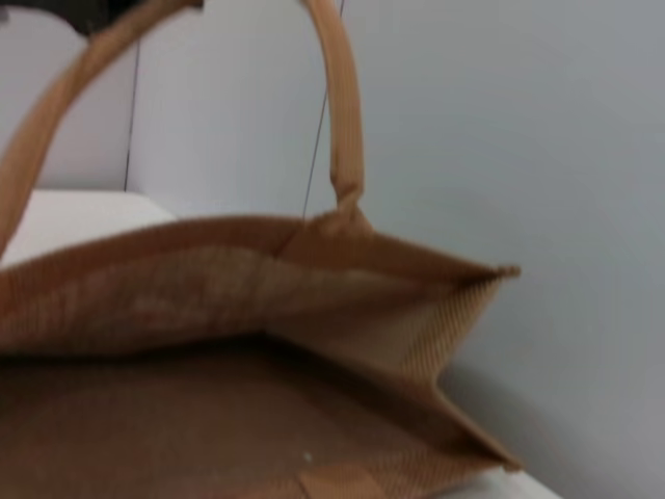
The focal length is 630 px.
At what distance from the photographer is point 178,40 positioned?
803 mm

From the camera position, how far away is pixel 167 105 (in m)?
0.838

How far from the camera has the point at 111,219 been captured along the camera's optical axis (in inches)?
30.14

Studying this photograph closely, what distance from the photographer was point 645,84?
14.32 inches

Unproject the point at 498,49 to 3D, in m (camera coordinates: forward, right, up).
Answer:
(0.439, 0.110, 0.140)

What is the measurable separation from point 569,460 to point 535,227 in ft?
0.507

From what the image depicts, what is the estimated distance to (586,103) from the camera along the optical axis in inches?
15.43

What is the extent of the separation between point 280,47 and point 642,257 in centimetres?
41.1

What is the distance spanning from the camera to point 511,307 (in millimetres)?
444

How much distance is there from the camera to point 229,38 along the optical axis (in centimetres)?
70.9

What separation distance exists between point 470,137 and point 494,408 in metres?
0.198

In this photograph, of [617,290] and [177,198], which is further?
[177,198]

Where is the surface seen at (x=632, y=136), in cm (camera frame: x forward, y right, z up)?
(37.1, 17.1, 6.7)

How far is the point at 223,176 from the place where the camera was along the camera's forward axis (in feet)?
2.410

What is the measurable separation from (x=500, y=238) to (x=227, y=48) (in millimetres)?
421

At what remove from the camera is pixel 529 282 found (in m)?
0.432

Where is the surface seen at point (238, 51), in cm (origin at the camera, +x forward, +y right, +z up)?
(69.5, -11.1, 21.9)

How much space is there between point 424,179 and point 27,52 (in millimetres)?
586

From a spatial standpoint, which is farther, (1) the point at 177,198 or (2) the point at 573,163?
(1) the point at 177,198

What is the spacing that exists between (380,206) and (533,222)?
0.484 ft
